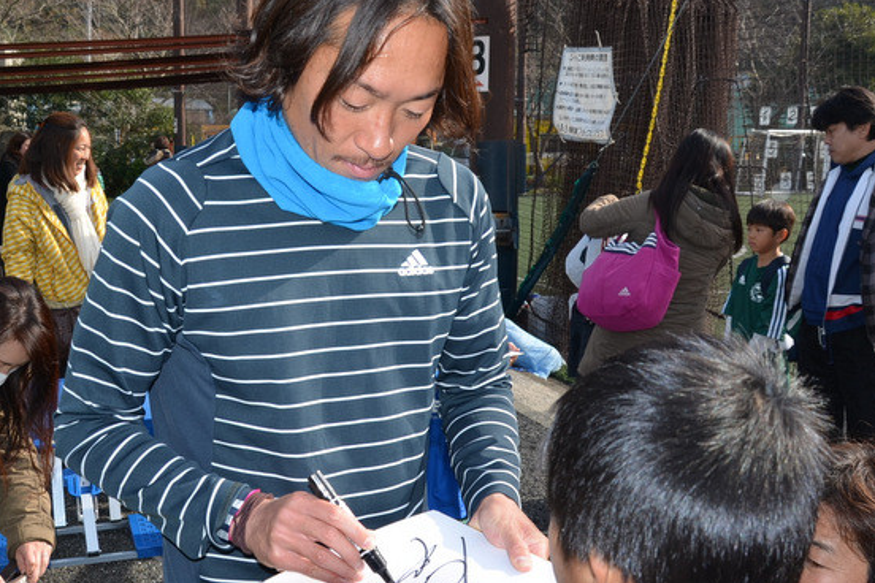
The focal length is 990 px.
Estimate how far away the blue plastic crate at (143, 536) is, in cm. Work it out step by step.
Endpoints: (138, 514), (148, 558)
True span ≈ 19.6 cm
Span in pixels = sqrt((148 - 138)^2 + (558 - 514)^2) = 45 px
Distance from the camera = focal length * true span / span in pixels = 990 * 19.6 / 45 = 431.2 cm
